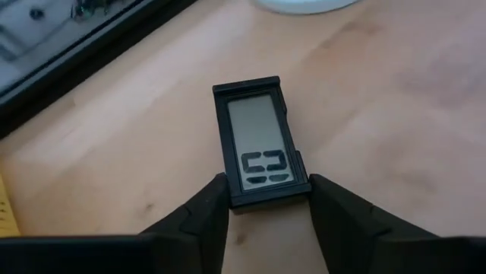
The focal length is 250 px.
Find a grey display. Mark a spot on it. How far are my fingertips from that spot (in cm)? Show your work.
Where the fingertips would meet: at (267, 183), depth: about 11.0 cm
Grey display: at (260, 142), depth: about 10.5 cm
Ahead = object depth - fingertip depth = 10.5 - 11.0 = -0.5 cm
Right of the fingertips: about -0.4 cm
Down from the fingertips: about -1.8 cm
Straight-line distance = sqrt(ahead^2 + right^2 + down^2) = sqrt((-0.5)^2 + (-0.4)^2 + (-1.8)^2) = 1.9 cm
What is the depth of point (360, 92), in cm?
12.7
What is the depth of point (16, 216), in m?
0.136
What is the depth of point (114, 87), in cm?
16.9
